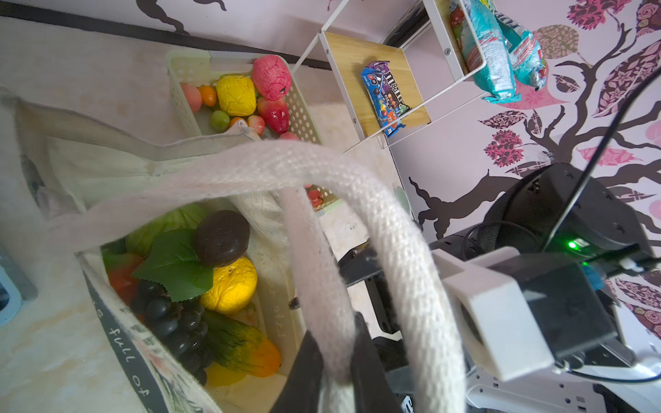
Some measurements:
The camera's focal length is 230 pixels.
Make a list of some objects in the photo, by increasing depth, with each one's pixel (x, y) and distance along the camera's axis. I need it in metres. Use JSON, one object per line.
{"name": "dark purple round fruit", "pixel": [161, 329], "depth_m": 0.215}
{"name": "dark purple round fruit", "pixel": [178, 342], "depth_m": 0.220}
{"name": "green leaf", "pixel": [173, 263], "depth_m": 0.235}
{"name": "dark purple round fruit", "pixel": [222, 237], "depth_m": 0.254}
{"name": "yellow fruit", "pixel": [217, 375], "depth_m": 0.277}
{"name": "blue snack package", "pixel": [496, 77], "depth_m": 0.283}
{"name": "yellow fruit", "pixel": [234, 284], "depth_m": 0.293}
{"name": "plastic fruit basket", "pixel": [196, 68], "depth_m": 0.359}
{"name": "pink round fruit", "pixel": [193, 96], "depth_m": 0.375}
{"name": "yellow fruit", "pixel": [235, 93], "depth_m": 0.396}
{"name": "blue snack package", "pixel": [530, 66], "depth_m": 0.397}
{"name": "pink round fruit", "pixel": [271, 76], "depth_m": 0.398}
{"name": "pink round fruit", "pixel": [257, 123], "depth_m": 0.434}
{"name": "blue snack package", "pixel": [384, 93], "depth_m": 0.443}
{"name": "red fruit", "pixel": [275, 114], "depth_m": 0.452}

